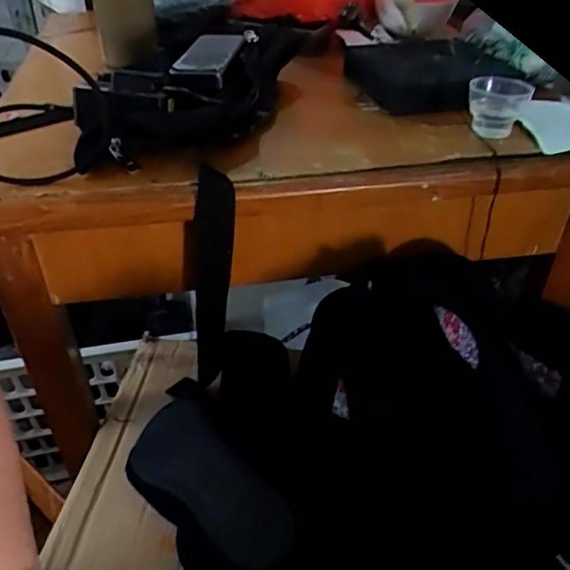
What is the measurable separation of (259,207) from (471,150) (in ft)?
0.67

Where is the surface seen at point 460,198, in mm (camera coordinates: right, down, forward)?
(158, -78, 498)

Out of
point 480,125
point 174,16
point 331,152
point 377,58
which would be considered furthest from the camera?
point 174,16

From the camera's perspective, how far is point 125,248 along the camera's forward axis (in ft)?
1.52

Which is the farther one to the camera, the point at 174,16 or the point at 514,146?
the point at 174,16

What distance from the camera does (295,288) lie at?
109.4 cm

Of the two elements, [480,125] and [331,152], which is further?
[480,125]

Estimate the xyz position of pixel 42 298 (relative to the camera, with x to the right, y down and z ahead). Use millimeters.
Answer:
(-217, 12, 495)

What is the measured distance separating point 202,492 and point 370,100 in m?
0.42

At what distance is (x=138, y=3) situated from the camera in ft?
2.07

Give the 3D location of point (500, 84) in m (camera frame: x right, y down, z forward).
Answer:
(0.201, -0.188, 0.518)

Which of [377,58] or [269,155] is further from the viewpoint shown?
[377,58]

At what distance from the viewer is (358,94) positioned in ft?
1.95

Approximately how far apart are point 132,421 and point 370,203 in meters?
0.35

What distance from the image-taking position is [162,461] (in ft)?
1.64

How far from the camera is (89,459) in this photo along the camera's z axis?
586 millimetres

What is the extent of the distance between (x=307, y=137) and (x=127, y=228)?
18.1 cm

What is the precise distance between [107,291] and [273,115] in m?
0.23

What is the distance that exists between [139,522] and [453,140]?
468mm

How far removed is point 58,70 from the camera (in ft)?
3.47

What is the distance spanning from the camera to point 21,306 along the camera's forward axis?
1.636ft

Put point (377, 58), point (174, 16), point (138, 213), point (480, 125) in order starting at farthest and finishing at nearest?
point (174, 16)
point (377, 58)
point (480, 125)
point (138, 213)

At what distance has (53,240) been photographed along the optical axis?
1.467 ft
